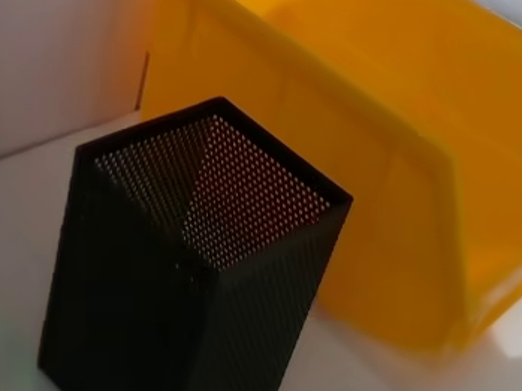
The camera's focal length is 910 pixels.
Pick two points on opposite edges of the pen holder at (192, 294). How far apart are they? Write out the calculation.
Actual size ≈ 10.0 cm
Edge pixels: (60, 234), (301, 330)
Apparent size = sqrt((301 - 60)^2 + (330 - 234)^2) = 259 px
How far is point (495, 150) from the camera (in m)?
0.482
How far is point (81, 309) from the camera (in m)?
0.330
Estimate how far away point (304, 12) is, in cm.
52.9
